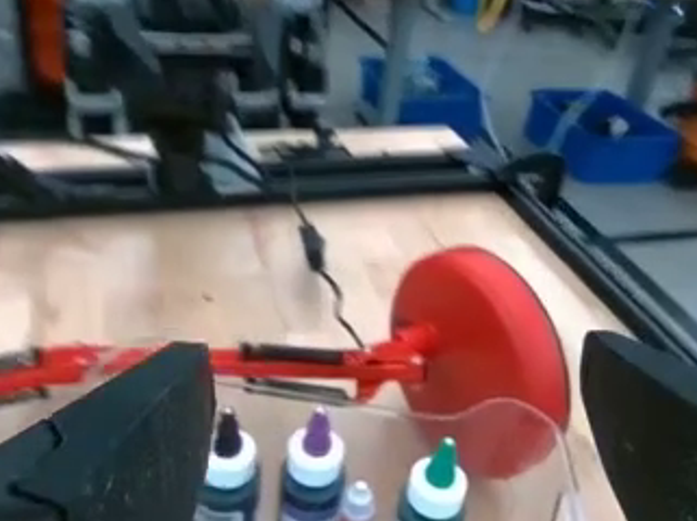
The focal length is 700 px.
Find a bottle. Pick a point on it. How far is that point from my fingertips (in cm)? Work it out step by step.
Where the fingertips would meet: at (399, 357), depth ≈ 10.9 cm
Bottle: at (313, 469), depth ≈ 34.9 cm
Forward = object depth - fingertip depth = 34.9 - 10.9 = 24.0 cm
Right of the fingertips ≈ -2.0 cm
Down from the fingertips ≈ 9.7 cm
Straight-line distance = √(forward² + right² + down²) = √(24.0² + (-2.0)² + 9.7²) = 26.0 cm
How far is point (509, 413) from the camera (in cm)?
40.4
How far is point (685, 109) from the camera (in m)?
3.000
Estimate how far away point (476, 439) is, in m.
0.425
